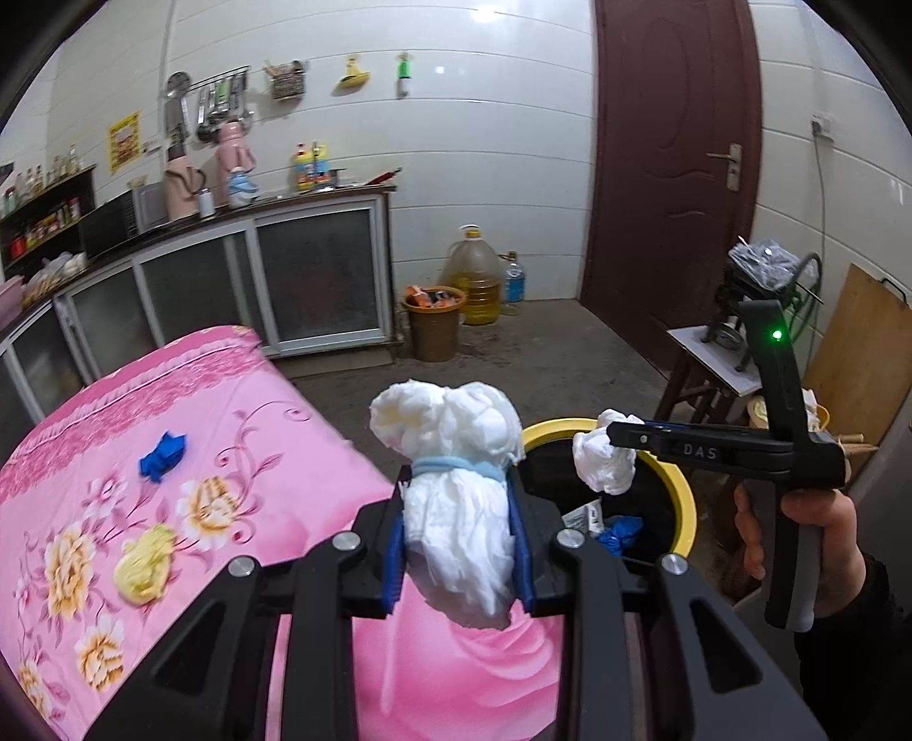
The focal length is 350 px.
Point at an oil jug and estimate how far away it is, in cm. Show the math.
Location: (475, 277)
Opposite edges: (454, 245), (498, 318)
Size in the image = √((498 − 454)² + (318 − 245)²) = 85 px
Actual size ≈ 44.6 cm
Distance = focal length × actual size ÷ size in the image = 350 × 44.6 ÷ 85 = 183.6 cm
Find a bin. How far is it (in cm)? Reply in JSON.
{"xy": [682, 502], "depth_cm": 35.5}
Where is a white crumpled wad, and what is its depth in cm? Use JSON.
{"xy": [456, 491], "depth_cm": 9.4}
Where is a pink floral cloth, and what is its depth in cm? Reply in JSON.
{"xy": [257, 445], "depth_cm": 36.6}
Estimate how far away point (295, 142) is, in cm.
125.5
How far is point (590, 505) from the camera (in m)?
0.500
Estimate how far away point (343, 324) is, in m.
1.348
